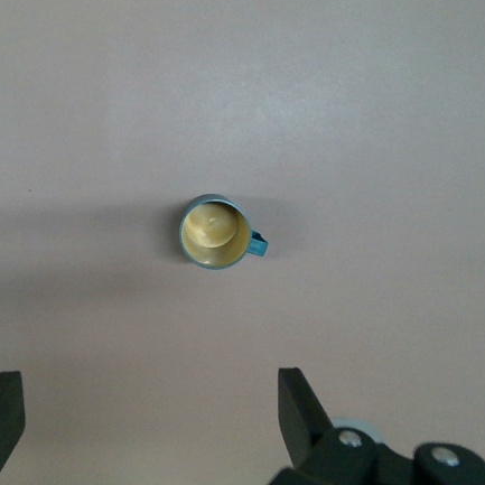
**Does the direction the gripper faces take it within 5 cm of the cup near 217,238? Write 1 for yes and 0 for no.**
0

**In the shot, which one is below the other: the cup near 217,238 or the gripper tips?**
the gripper tips

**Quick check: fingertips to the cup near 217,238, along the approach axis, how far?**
42.6 cm

